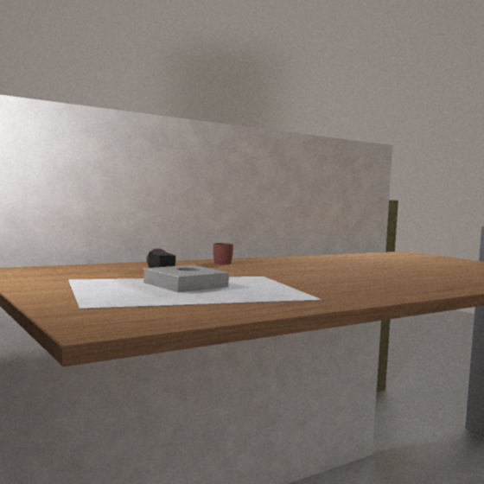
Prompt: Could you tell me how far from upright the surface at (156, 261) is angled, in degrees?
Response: 0

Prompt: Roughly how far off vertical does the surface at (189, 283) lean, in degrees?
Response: 0

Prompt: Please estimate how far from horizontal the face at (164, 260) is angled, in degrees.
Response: 89

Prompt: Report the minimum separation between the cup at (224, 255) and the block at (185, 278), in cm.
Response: 27.8

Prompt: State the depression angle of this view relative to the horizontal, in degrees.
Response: 5

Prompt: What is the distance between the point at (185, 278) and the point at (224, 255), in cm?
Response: 45.2

